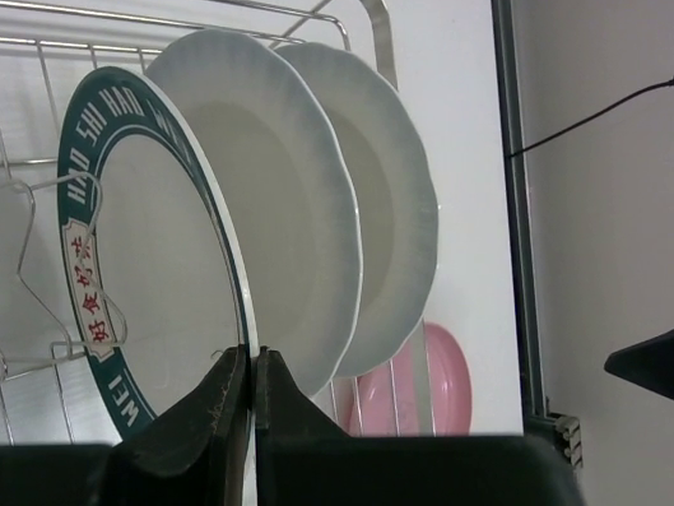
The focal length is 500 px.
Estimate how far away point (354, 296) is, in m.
0.187
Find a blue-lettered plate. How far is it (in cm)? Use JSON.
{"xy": [161, 268], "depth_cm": 20.9}
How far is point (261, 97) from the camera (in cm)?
19.3
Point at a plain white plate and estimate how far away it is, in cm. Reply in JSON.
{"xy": [263, 129], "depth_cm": 19.7}
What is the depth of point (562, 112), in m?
0.778
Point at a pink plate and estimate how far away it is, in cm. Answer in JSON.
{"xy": [446, 361], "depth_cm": 55.8}
